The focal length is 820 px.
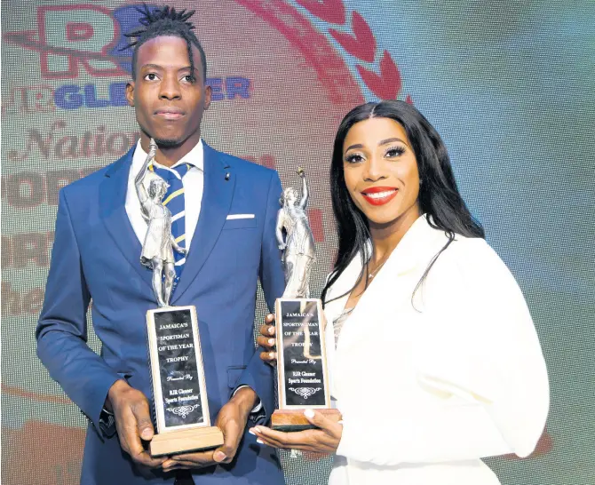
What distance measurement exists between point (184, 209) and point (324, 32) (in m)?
1.42

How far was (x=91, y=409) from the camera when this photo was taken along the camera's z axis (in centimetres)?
228

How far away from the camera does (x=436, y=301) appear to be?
7.41 ft

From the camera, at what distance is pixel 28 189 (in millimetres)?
3412

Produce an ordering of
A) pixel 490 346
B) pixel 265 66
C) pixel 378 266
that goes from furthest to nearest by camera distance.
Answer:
pixel 265 66 → pixel 378 266 → pixel 490 346

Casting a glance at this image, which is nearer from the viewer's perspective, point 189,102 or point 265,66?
point 189,102

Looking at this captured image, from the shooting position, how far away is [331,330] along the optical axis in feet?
8.13

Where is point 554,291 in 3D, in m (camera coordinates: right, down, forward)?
(1.13, 0.22, 3.62)

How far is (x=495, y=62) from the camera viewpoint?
363 cm

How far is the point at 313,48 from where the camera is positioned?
11.6 feet

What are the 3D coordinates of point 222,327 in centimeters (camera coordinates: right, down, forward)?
(-22, 25, 241)

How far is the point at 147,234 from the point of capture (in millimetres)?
2246

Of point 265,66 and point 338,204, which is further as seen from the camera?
point 265,66

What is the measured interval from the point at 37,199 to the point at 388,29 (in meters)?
1.67

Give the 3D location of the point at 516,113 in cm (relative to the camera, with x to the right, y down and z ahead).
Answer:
(97, -57, 362)

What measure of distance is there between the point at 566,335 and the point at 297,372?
181cm

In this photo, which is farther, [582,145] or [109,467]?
[582,145]

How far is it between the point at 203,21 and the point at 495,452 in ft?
7.11

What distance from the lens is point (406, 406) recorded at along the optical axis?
2.22 m

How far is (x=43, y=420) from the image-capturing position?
3.36 meters

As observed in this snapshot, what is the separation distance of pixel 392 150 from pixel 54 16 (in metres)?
1.79

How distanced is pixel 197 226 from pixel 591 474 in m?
2.24

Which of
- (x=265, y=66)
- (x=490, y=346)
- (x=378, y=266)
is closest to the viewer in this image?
(x=490, y=346)
